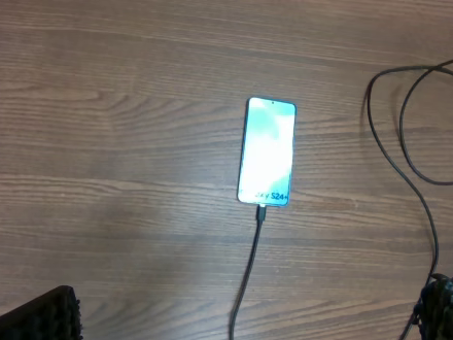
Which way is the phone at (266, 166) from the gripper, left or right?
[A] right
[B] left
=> [A] right
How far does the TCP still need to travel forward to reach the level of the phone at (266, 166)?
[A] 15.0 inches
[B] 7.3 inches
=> [A] 15.0 inches
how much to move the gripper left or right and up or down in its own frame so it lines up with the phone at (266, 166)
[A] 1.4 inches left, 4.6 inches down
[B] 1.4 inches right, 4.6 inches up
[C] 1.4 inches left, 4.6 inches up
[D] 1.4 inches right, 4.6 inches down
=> [D] 1.4 inches right, 4.6 inches down
